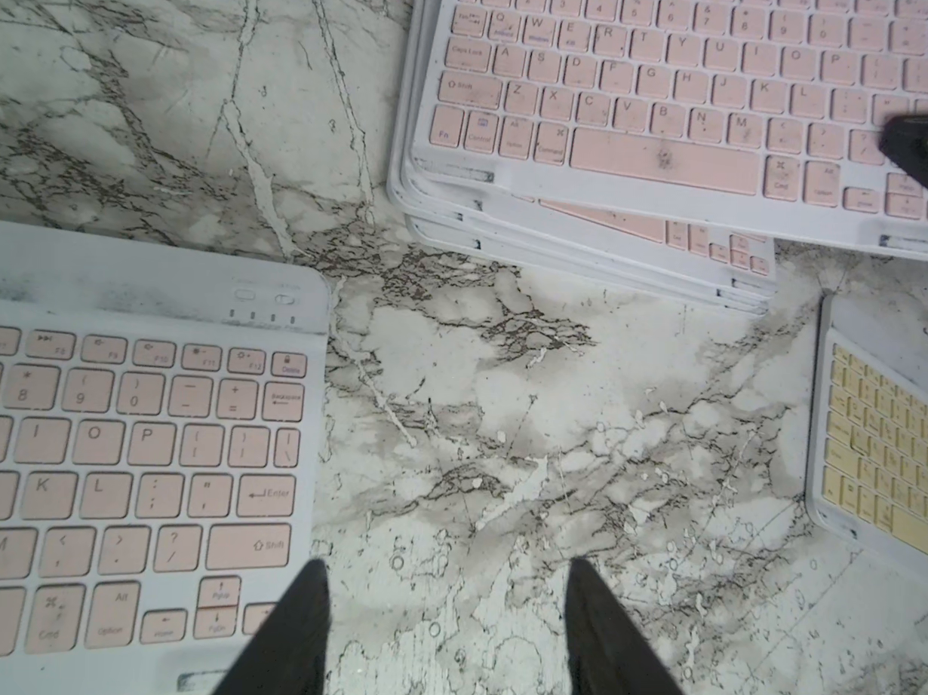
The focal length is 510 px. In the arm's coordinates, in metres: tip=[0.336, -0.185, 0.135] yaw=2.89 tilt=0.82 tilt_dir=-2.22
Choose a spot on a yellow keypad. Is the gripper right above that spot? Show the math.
Yellow keypad: pixel (918, 477)
Going straight down, the gripper lands at: (321, 509)
Offset right in the image ≈ 0.396 m
Offset up in the image ≈ 0.004 m
Image right, in the arm's axes = (cos(yaw), sin(yaw)) = (cos(2.89), sin(2.89)) = (-0.969, 0.249)
Image up, in the arm's axes = (-sin(yaw), cos(yaw)) = (-0.249, -0.969)
Move = offset right × image right + offset up × image up = 0.396 × (-0.969, 0.249) + 0.004 × (-0.249, -0.969) = (-0.385, 0.095) m
New position = tip + move = (0.336, -0.185) + (-0.385, 0.095) = (-0.049, -0.090) m
Distance to move = √((-0.385)² + 0.095²) = 0.397 m
Lined up (within 0.02 m)? 0.397 ≥ 0.02, so no
